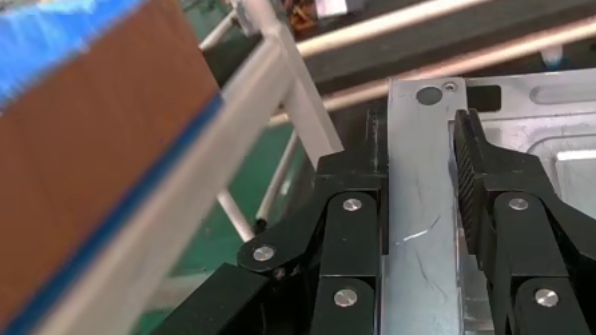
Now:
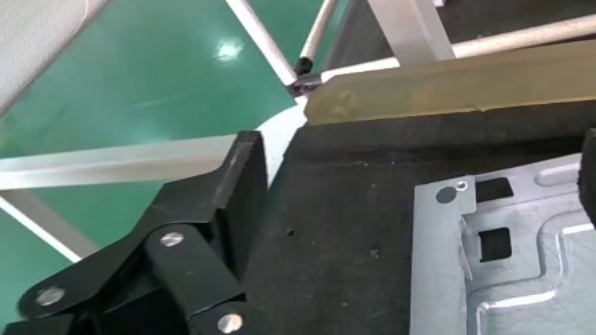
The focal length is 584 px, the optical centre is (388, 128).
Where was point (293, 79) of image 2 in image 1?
[251, 234]
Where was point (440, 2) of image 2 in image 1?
hidden
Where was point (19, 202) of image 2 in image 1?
out of view
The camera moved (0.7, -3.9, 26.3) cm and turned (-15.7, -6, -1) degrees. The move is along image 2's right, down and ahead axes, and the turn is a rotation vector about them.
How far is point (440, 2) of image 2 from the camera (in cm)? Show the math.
Same point in image 1: hidden, so can't triangulate
Depth by eye ≈ 108.8 cm
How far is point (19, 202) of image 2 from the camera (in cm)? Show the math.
Same point in image 1: out of view, so can't triangulate
Depth by eye ≈ 76.2 cm
